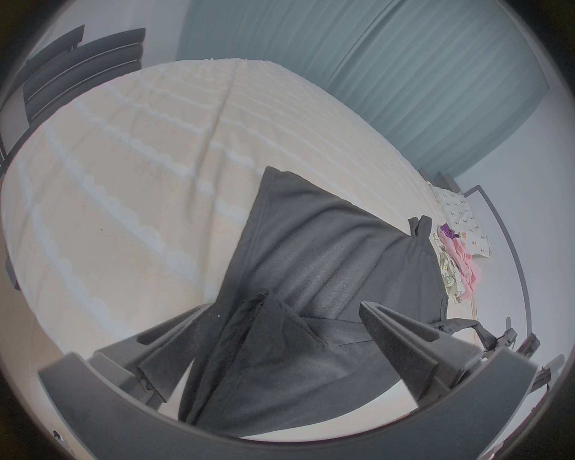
In camera coordinates, pixel column 338, row 95 has a depth of 104 cm.
The scene depth at pixel column 287, row 278 is 15 cm.
The camera is separated from pixel column 345, row 256 by 19 cm.
The straight-line distance between pixel column 370, row 319 and pixel column 273, row 249 is 10 cm.
